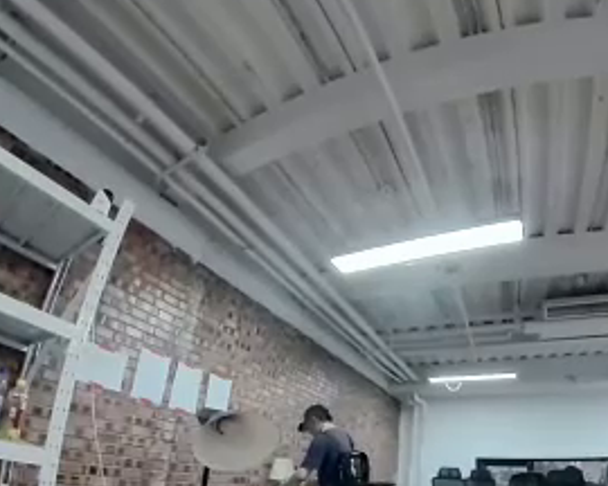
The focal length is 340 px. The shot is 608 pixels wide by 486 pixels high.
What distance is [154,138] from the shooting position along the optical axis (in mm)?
1973

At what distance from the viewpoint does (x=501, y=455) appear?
3.66m

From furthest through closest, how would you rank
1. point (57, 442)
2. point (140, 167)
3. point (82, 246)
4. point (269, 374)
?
1. point (269, 374)
2. point (140, 167)
3. point (82, 246)
4. point (57, 442)

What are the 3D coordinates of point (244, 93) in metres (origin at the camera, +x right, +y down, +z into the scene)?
(-0.343, -0.873, 2.030)

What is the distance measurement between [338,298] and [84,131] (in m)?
2.25

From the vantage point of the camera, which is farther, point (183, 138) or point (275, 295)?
point (275, 295)

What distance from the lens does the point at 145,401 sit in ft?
5.61

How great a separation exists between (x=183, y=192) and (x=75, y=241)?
2.691 ft

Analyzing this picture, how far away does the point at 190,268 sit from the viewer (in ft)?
7.59

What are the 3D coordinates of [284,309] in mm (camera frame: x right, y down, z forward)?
(-182, 602, 3118)

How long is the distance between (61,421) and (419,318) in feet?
12.19

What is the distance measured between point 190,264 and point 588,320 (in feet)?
11.70

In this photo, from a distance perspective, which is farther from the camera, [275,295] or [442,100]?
[275,295]

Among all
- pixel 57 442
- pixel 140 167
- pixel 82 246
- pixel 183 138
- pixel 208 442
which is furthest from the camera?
pixel 140 167

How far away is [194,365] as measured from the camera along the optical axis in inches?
82.40

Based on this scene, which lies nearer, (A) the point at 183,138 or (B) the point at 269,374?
(A) the point at 183,138

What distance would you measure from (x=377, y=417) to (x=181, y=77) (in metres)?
4.54

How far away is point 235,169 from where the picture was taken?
2101 mm

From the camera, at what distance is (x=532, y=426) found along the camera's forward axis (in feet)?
12.04

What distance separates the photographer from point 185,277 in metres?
2.26

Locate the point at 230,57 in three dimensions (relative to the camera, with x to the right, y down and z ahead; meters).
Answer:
(-0.389, -1.007, 1.850)

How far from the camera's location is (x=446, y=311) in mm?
3634

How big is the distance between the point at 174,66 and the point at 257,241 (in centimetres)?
120.0
